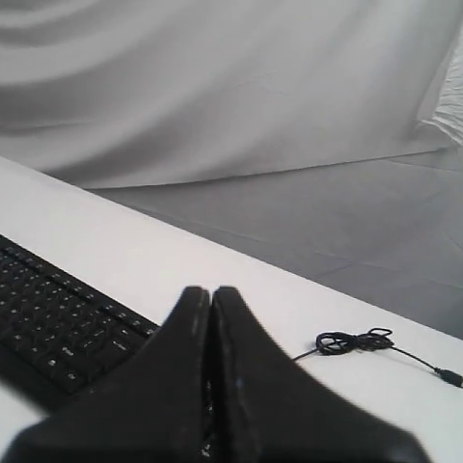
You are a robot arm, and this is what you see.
How far do the fingertips need to slide left or right to match up with the keyboard at (x=48, y=333)? left by 0.143 m
How far ahead of the fingertips, in the direction they point, is the keyboard at (x=48, y=333)? 0.278 m
